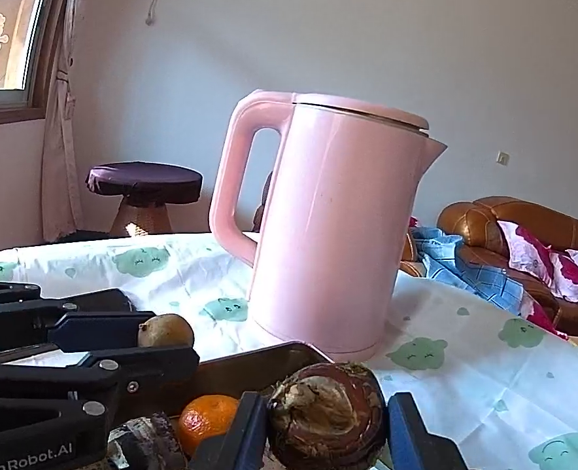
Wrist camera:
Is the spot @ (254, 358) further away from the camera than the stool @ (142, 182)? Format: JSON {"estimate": false}
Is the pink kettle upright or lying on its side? The pink kettle is standing upright.
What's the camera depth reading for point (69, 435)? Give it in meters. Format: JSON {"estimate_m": 0.09}
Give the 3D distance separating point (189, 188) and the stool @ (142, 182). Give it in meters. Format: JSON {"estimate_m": 0.25}
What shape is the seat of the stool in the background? Round and flat
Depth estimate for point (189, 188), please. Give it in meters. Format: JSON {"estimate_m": 1.97}
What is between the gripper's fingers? A dark brown, shiny, round object that looks like a fruit is between the fingers.
